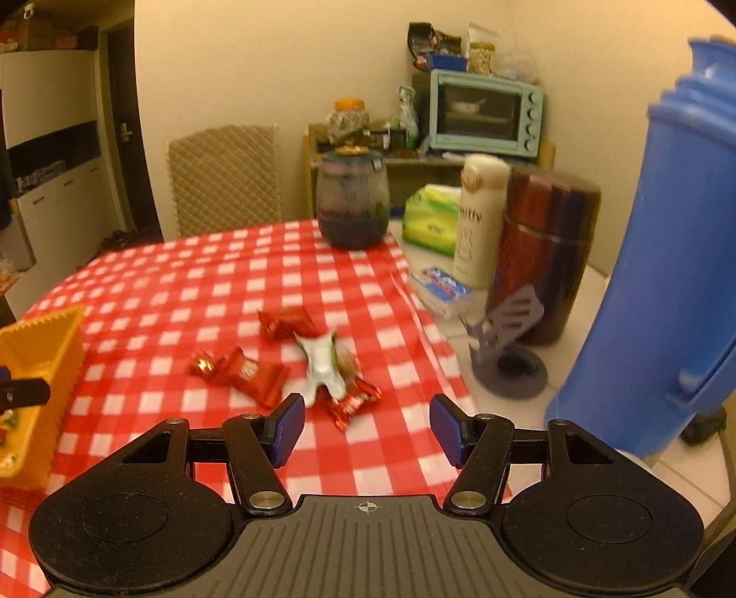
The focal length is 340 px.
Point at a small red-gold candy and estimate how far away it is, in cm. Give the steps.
Position in the image: (361, 393)
Edge pixels: (328, 412), (364, 380)
Apparent span = √((364 - 328)² + (412 - 380)²) = 48 px
Physical span ≈ 4.6 cm
Distance from the camera = focal length × physical span / apparent span = 340 × 4.6 / 48 = 32.6 cm
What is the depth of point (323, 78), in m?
1.121
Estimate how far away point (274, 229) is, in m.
0.665
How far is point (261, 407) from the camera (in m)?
0.314
